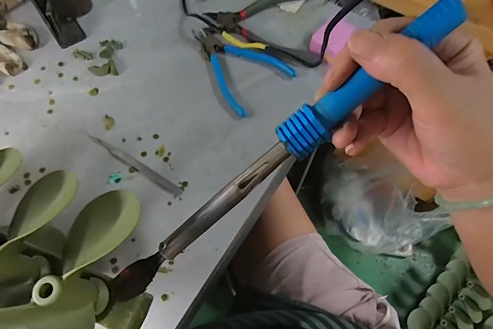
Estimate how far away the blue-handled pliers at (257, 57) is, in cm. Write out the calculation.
Opposite edges: (196, 35), (296, 75)
Physical size across the line of sight ≈ 14.8 cm
Size in pixels = √((296 - 196)² + (75 - 35)²) = 108 px
Focal length ≈ 330 px
Distance from the camera = focal length × physical size / size in pixels = 330 × 14.8 / 108 = 45.2 cm
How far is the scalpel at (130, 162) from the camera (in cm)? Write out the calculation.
Opposite edges: (90, 135), (181, 194)
Physical size across the line of sight ≈ 13.1 cm
Size in pixels = √((181 - 90)² + (194 - 135)²) = 108 px
Distance from the camera = focal length × physical size / size in pixels = 330 × 13.1 / 108 = 40.0 cm
